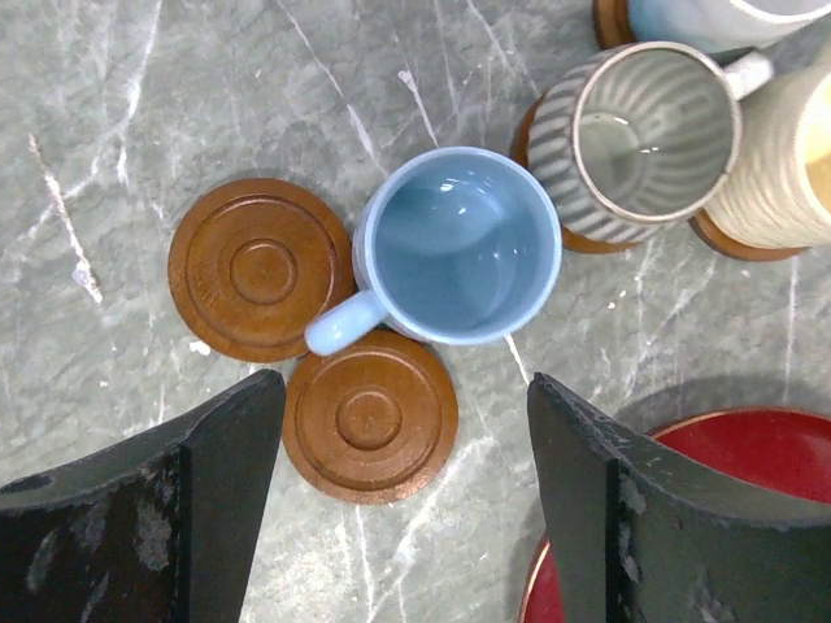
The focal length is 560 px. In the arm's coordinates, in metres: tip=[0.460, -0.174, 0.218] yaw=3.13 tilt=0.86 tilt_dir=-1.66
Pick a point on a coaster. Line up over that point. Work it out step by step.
Coaster: pixel (261, 245)
Spot straight below the gripper: (389, 335)
Gap right in the image ≈ -0.077 m
Gap up in the image ≈ 0.053 m
Image right, in the arm's axes = (cos(yaw), sin(yaw)) = (cos(3.13), sin(3.13)) = (-1.000, 0.012)
Image up, in the arm's axes = (-sin(yaw), cos(yaw)) = (-0.012, -1.000)
Move = gap right × image right + gap up × image up = -0.077 × (-1.000, 0.012) + 0.053 × (-0.012, -1.000) = (0.076, -0.054) m
New position = tip + move = (0.460, -0.174) + (0.076, -0.054) = (0.536, -0.228) m
Length of the move = √(0.076² + (-0.054)²) = 0.093 m
Lined up before moving (within 0.02 m)? 0.093 ≥ 0.02, so no
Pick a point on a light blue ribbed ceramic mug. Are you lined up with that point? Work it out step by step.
Light blue ribbed ceramic mug: pixel (457, 240)
Spot straight below the gripper: (389, 335)
Gap right in the image ≈ 0.041 m
Gap up in the image ≈ 0.057 m
Image right, in the arm's axes = (cos(yaw), sin(yaw)) = (cos(3.13), sin(3.13)) = (-1.000, 0.012)
Image up, in the arm's axes = (-sin(yaw), cos(yaw)) = (-0.012, -1.000)
Move = gap right × image right + gap up × image up = 0.041 × (-1.000, 0.012) + 0.057 × (-0.012, -1.000) = (-0.042, -0.057) m
New position = tip + move = (0.460, -0.174) + (-0.042, -0.057) = (0.418, -0.231) m
Length of the move = √((-0.042)² + (-0.057)²) = 0.071 m
Lined up (within 0.02 m)? 0.071 ≥ 0.02, so no
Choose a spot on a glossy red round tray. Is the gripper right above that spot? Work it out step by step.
Glossy red round tray: pixel (797, 453)
Spot straight below the gripper: (389, 335)
Gap right in the image ≈ 0.276 m
Gap up in the image ≈ -0.079 m
Image right, in the arm's axes = (cos(yaw), sin(yaw)) = (cos(3.13), sin(3.13)) = (-1.000, 0.012)
Image up, in the arm's axes = (-sin(yaw), cos(yaw)) = (-0.012, -1.000)
Move = gap right × image right + gap up × image up = 0.276 × (-1.000, 0.012) + (-0.079) × (-0.012, -1.000) = (-0.275, 0.082) m
New position = tip + move = (0.460, -0.174) + (-0.275, 0.082) = (0.185, -0.092) m
Length of the move = √((-0.275)² + 0.082²) = 0.287 m
Lined up (within 0.02 m)? 0.287 ≥ 0.02, so no
